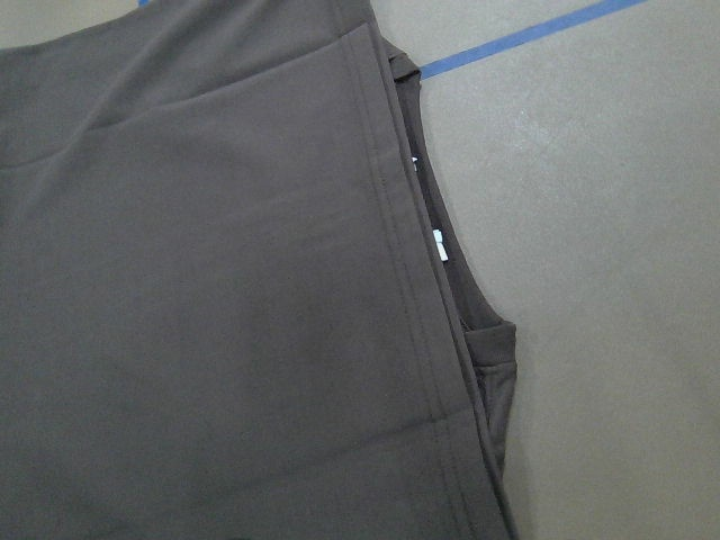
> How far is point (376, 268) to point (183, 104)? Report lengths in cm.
~20 centimetres
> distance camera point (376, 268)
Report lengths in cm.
~29 centimetres
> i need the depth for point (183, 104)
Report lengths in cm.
~38 centimetres
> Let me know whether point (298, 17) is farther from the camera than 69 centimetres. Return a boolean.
false
